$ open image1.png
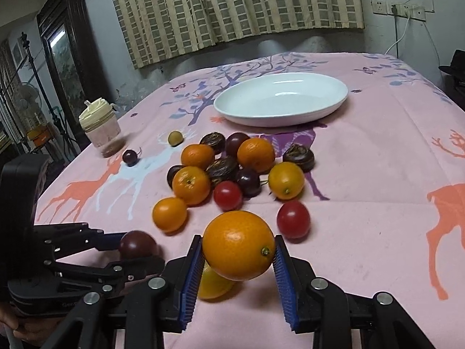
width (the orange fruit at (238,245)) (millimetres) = 36
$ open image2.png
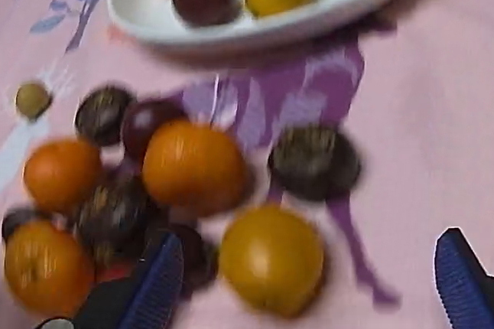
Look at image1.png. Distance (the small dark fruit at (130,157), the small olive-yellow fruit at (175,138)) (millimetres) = 90
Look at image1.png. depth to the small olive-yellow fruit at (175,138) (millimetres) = 383
